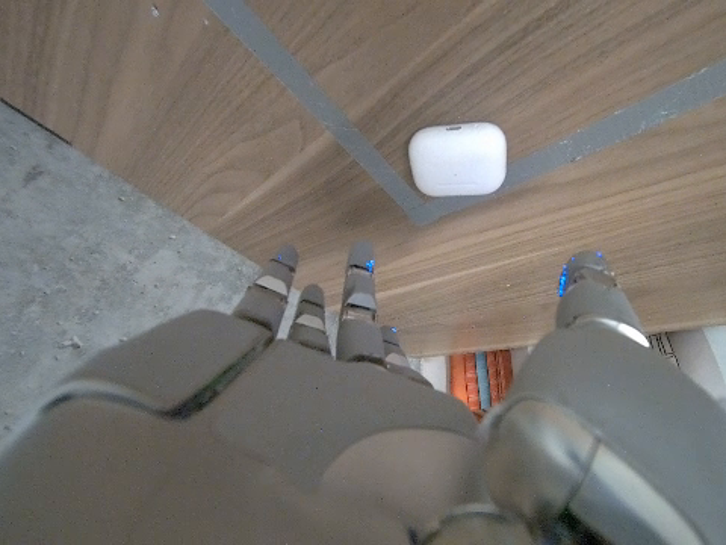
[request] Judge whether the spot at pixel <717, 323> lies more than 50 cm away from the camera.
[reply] nope
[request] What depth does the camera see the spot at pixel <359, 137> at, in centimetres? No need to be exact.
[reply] 23 cm
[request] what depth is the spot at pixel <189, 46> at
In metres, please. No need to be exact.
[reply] 0.21 m
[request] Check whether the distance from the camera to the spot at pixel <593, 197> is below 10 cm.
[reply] nope
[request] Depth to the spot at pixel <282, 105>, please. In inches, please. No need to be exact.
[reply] 9 in
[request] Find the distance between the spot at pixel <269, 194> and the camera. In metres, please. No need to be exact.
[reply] 0.31 m
